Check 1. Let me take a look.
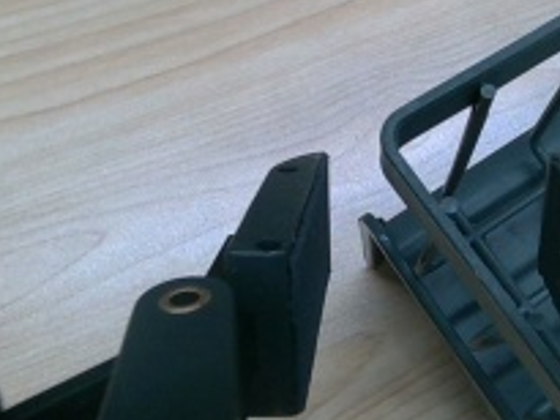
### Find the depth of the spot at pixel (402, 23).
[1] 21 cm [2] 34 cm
[1] 21 cm

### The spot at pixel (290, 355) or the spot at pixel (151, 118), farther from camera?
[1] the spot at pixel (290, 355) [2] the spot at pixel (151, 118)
[2] the spot at pixel (151, 118)

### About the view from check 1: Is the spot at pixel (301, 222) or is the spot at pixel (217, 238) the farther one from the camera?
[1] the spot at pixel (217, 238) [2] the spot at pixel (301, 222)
[1] the spot at pixel (217, 238)

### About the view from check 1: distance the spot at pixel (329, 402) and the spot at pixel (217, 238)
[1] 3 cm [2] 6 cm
[2] 6 cm

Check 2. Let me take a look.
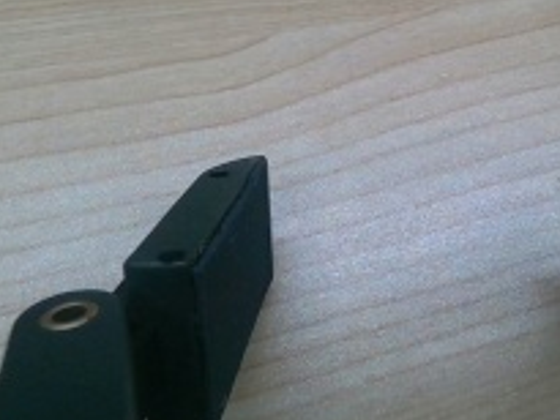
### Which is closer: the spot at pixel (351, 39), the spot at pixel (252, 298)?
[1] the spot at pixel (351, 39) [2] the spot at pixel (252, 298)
[2] the spot at pixel (252, 298)

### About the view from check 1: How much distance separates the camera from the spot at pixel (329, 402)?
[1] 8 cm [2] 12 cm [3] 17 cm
[3] 17 cm

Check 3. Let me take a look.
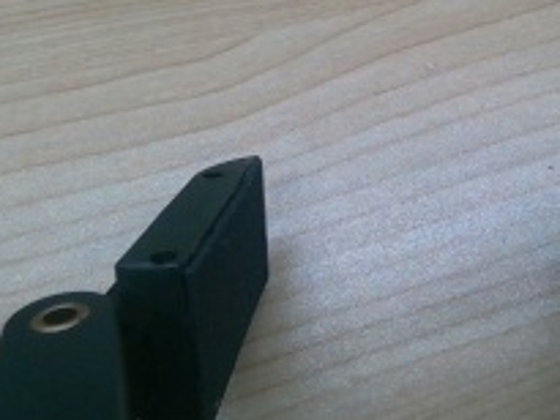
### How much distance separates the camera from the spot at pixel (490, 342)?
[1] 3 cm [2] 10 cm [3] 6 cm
[2] 10 cm

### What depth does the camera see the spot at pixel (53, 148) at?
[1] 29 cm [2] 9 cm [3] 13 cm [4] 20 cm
[3] 13 cm

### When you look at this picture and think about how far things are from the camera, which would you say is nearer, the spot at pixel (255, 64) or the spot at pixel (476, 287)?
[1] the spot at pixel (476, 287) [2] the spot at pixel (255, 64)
[1] the spot at pixel (476, 287)

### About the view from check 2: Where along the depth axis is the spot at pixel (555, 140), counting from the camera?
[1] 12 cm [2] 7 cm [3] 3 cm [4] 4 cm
[1] 12 cm

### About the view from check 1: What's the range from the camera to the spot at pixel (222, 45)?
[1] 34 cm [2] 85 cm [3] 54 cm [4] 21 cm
[4] 21 cm

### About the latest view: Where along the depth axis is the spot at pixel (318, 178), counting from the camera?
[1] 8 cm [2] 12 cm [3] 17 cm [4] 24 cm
[2] 12 cm

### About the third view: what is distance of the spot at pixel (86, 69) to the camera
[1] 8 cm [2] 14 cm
[2] 14 cm

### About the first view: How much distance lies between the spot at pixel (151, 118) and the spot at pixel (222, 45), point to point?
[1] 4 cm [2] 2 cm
[1] 4 cm

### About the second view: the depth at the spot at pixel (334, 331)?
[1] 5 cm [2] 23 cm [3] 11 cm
[3] 11 cm

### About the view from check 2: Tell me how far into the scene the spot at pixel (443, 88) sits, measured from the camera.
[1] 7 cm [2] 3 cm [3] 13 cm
[3] 13 cm

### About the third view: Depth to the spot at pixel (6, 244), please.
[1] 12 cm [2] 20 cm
[1] 12 cm

